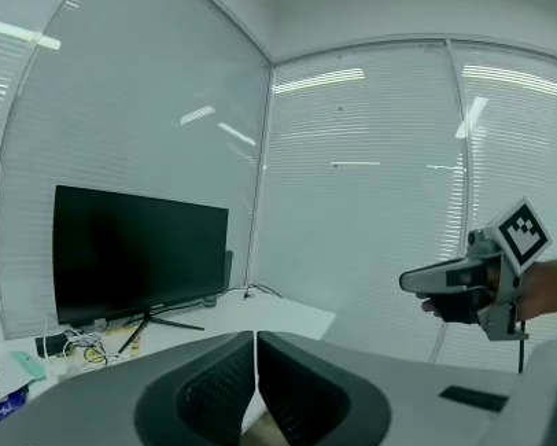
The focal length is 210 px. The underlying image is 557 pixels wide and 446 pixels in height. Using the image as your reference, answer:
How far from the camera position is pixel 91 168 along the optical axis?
1.659ft

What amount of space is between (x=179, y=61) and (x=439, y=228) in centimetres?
142.2

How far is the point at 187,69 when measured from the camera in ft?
2.54

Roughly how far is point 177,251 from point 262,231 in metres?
0.72

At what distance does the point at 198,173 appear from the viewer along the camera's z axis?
3.011ft

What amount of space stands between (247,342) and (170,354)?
37mm

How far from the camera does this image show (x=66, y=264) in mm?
360

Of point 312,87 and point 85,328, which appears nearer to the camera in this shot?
point 85,328

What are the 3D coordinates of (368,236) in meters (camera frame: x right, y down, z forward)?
(0.461, 0.068, 1.029)

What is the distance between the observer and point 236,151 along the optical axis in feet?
3.75

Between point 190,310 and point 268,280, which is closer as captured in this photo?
point 190,310

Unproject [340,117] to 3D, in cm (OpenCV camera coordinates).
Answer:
(37.0, -61.4, 112.8)

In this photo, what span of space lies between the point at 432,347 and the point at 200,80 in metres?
1.74

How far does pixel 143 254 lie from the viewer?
54.9cm

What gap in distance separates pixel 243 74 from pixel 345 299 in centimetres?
144.1

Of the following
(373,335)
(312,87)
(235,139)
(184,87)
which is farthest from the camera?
(312,87)

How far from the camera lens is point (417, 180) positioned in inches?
36.64

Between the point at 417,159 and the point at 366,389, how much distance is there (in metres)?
1.17

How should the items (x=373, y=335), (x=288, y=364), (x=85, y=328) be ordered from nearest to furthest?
(x=288, y=364), (x=85, y=328), (x=373, y=335)

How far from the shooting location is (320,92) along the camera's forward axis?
1193 millimetres

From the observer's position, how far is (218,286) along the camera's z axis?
0.83m

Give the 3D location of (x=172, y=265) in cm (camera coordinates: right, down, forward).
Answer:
(-35.8, 14.4, 63.7)

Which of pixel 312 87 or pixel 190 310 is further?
pixel 312 87
